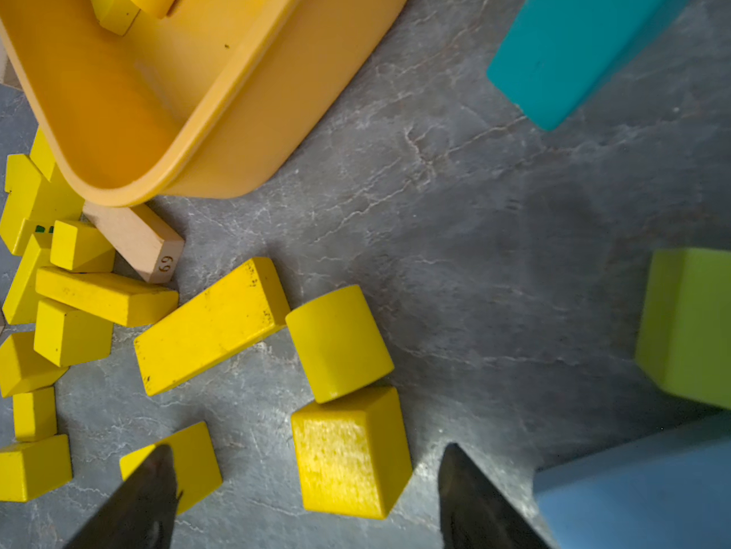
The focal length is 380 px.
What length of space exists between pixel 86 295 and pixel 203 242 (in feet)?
0.219

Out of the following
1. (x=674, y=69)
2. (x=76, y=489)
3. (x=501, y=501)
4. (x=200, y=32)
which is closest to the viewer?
(x=501, y=501)

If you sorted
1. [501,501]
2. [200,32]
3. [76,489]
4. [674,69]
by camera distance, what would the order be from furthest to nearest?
[76,489], [200,32], [674,69], [501,501]

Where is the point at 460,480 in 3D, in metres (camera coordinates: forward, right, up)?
(0.093, 0.020, -0.042)

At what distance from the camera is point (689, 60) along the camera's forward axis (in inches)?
4.66

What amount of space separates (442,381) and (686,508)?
6.2 centimetres

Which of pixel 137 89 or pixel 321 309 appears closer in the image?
pixel 321 309

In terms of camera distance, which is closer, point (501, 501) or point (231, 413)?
point (501, 501)

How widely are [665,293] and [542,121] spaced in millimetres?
57

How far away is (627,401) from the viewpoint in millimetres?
126

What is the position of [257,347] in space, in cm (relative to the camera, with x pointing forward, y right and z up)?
(17.5, -5.1, -3.1)

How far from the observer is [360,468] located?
0.124m

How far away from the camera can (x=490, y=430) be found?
0.139 metres

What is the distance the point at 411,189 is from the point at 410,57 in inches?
1.82

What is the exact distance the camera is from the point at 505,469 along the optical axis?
0.138 meters

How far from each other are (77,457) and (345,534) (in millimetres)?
195

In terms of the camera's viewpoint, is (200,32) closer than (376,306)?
No

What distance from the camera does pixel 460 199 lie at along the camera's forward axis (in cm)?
14.0

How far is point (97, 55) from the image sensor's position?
0.589ft

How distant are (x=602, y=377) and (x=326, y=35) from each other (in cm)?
12.5

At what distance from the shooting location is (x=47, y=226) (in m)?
0.216

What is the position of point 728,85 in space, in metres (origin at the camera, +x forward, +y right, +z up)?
(0.116, 0.094, 0.047)

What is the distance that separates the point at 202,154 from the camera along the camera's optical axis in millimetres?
112
